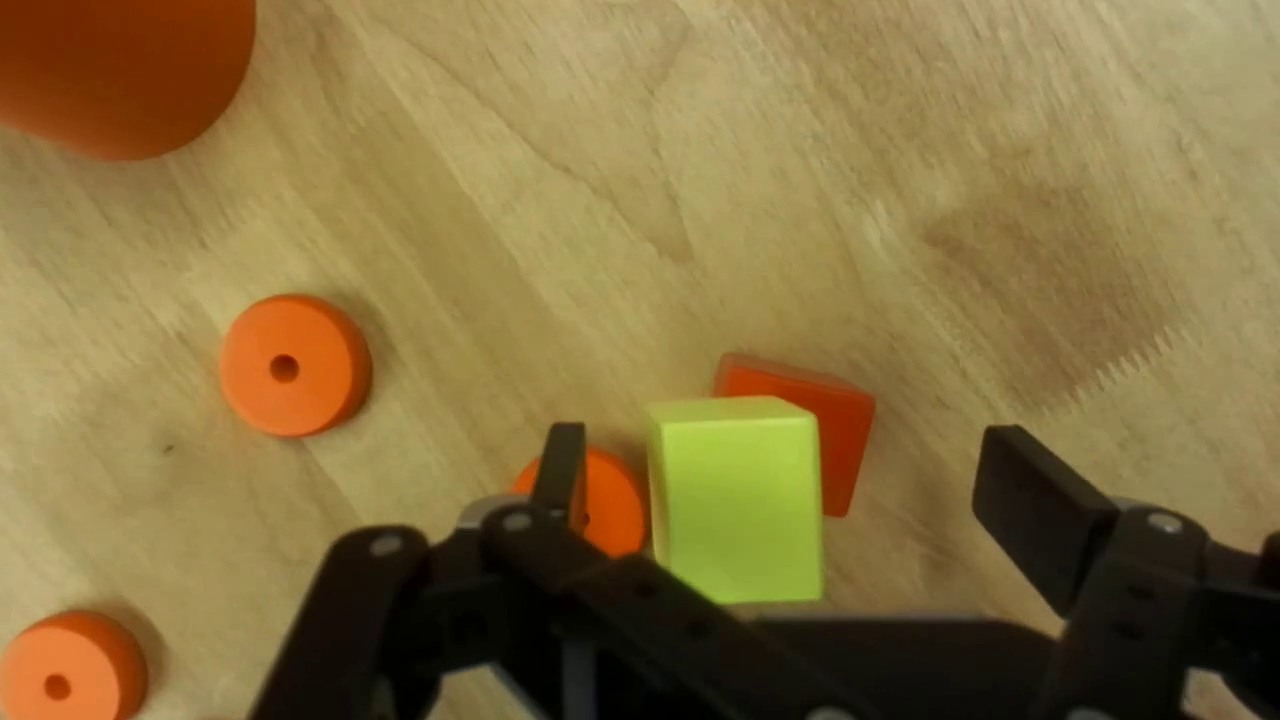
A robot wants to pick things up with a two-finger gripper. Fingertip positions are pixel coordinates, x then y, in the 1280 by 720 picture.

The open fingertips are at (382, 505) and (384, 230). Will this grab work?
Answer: No

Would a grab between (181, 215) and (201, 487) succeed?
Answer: No

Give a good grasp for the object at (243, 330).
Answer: [[276, 255], [332, 471]]

